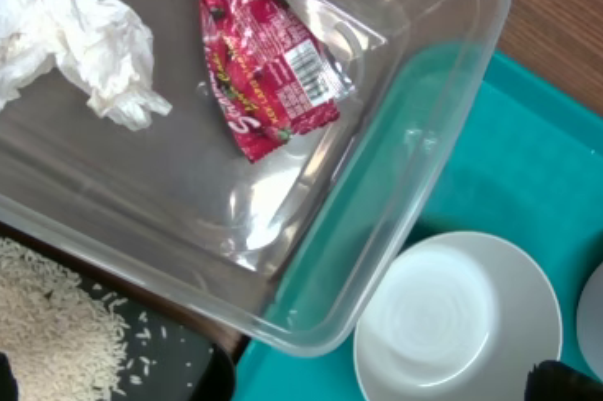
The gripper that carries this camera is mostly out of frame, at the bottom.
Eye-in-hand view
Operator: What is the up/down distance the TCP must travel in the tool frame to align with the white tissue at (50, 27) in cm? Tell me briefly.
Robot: About 3 cm up.
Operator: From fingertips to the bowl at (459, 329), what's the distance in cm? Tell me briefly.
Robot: Looks like 27 cm.
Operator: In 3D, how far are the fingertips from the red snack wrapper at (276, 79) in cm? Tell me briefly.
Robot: 21 cm.
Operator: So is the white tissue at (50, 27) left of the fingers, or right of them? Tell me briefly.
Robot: From what I can see, left.
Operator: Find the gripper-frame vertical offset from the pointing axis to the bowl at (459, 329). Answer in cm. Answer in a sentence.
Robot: The gripper should go 15 cm down.
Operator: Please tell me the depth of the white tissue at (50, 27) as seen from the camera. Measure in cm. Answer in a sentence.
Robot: Its depth is about 24 cm.
